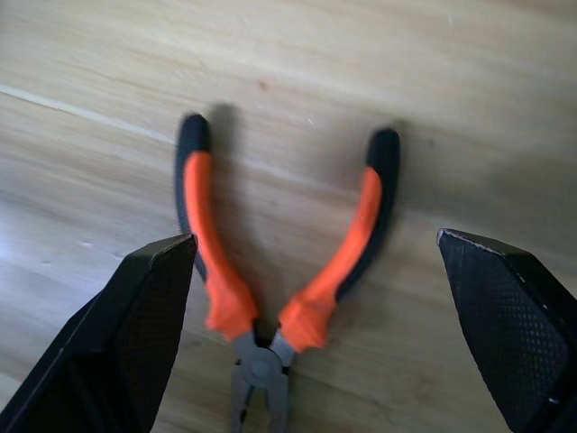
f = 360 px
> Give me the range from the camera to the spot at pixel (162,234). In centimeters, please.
About 15.4cm.
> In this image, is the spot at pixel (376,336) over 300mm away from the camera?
Nope
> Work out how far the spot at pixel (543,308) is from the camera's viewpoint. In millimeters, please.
Estimated at 62mm.
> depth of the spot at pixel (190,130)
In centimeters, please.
Around 14.2cm.
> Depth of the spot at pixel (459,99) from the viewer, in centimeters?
Looks like 13.2cm.
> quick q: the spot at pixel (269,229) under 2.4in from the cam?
Nope
